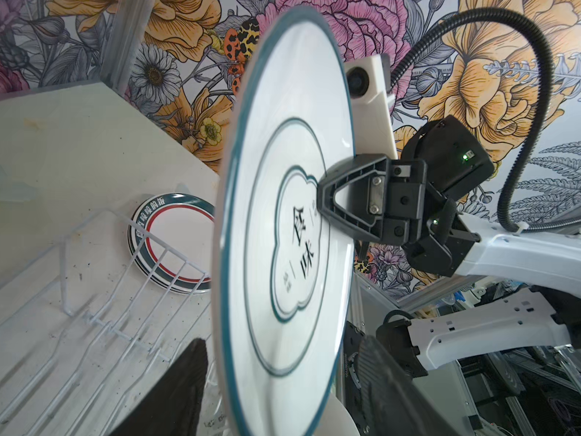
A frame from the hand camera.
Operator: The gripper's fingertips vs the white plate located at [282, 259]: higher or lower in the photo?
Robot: Lower
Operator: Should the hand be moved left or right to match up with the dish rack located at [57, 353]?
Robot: Left
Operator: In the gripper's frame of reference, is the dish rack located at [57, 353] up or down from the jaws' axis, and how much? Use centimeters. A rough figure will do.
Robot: Down 15 centimeters
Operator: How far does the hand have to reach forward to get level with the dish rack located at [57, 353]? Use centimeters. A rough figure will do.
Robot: 11 centimeters
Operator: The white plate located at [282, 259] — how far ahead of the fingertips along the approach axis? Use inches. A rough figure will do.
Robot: 1 inch
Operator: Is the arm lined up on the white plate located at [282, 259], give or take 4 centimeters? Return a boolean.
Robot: True
